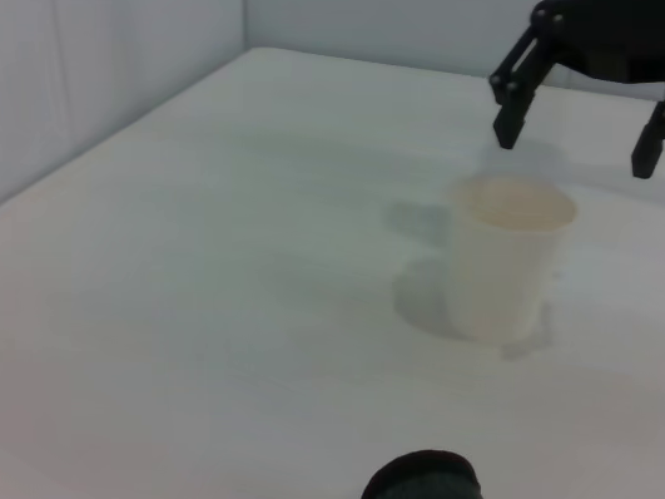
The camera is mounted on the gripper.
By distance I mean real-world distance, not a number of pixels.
Distance of the spot at pixel (281, 198) relative to the spot at pixel (363, 322)? Reply in plain English.
Close to 0.171 metres.
Work out how far the spot at pixel (505, 324) is from the camera's viewpoint. Reply in plain English.
The camera is 0.439 metres from the spot at pixel (505, 324).
How far is the spot at pixel (138, 38) located from the spot at pixel (363, 347)? Reply in plain English.
roughly 0.412 metres
From the camera, how far is the spot at pixel (363, 322)? Reply in plain English.
That's 0.457 metres.
At what distance from the camera does the spot at pixel (138, 38) appear? Reply in plain English.
0.699 metres.
